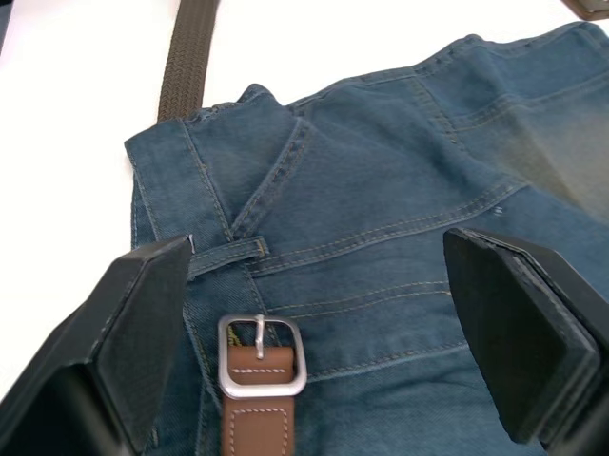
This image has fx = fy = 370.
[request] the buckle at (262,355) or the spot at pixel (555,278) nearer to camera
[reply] The spot at pixel (555,278)
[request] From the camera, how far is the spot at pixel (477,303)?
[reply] ~8.1 cm
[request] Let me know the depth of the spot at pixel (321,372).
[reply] ~17.1 cm
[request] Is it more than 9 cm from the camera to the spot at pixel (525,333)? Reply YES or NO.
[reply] NO
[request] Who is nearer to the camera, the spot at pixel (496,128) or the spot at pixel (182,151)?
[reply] The spot at pixel (182,151)
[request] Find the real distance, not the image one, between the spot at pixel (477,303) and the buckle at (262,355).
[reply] ~9.5 cm
